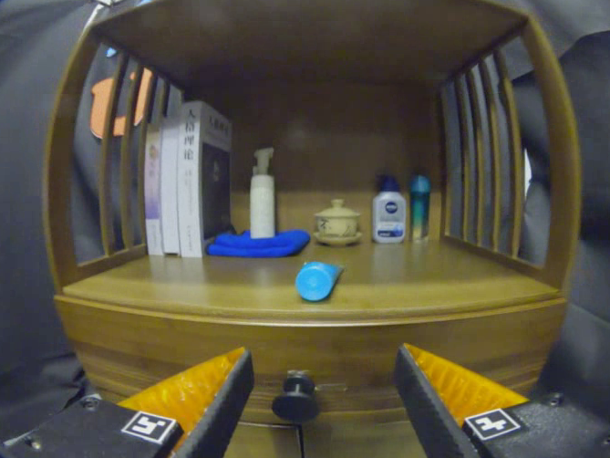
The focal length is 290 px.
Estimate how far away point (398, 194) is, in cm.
60.7
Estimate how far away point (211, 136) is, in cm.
48.4
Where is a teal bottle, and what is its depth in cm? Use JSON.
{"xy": [418, 206], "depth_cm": 61.5}
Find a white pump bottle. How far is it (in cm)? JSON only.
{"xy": [262, 194], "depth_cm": 55.6}
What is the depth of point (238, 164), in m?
0.637
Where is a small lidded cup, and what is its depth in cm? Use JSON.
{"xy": [336, 223], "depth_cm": 59.9}
